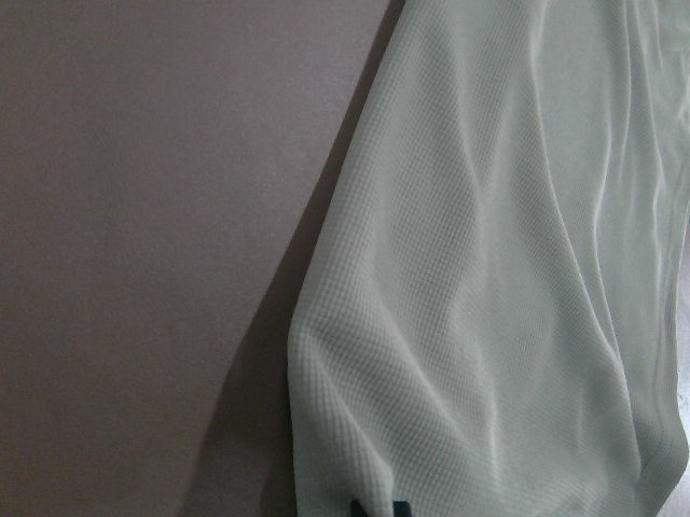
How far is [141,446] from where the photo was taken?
0.137 meters

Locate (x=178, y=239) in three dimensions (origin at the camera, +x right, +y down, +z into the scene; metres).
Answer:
(-0.049, -0.006, 0.147)

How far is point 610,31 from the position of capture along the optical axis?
341 millimetres

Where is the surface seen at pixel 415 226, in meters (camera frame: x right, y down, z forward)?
(0.028, -0.014, 0.202)

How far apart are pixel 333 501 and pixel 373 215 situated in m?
0.096

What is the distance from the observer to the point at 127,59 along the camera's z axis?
0.140m

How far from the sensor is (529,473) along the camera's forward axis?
0.249m

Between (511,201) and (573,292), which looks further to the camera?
(573,292)

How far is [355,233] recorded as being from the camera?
174mm

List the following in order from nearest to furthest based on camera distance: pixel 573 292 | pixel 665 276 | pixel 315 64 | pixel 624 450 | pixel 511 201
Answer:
pixel 315 64 < pixel 511 201 < pixel 573 292 < pixel 624 450 < pixel 665 276

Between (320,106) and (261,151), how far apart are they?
0.032 meters

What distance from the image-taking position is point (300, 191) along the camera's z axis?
6.89 inches

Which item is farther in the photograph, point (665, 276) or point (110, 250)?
point (665, 276)

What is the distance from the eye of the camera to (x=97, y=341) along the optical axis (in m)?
0.131

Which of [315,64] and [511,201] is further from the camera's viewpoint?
[511,201]

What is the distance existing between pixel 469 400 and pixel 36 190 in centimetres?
17.4

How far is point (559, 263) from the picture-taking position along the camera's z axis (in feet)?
0.888

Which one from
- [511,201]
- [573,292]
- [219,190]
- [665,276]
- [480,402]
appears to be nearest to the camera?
[219,190]

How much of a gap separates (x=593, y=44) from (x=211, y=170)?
0.287 m

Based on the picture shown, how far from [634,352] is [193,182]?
326 millimetres

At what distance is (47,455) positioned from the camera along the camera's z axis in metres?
0.123

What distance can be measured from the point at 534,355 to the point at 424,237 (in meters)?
0.106

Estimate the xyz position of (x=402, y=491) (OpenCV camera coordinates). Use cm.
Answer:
(2.0, 8.1, 17.6)
